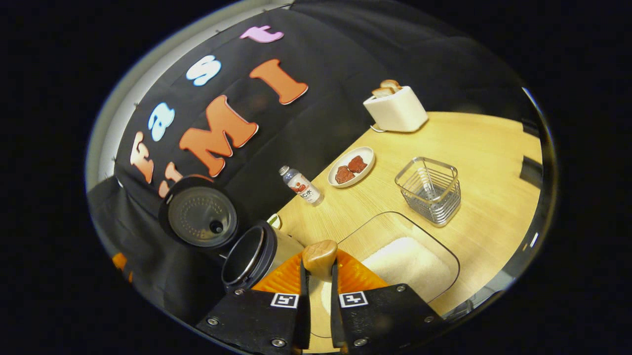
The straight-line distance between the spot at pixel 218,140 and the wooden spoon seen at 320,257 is 0.782m.
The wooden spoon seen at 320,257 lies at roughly 0.105m from the camera.
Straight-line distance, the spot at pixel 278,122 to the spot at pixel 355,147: 0.402m.
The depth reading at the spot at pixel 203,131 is 0.593m.
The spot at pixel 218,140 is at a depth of 0.638m.
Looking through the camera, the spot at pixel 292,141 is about 0.738m away.
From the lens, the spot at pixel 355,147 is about 0.747m away.
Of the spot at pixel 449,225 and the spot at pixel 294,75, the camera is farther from the spot at pixel 294,75.
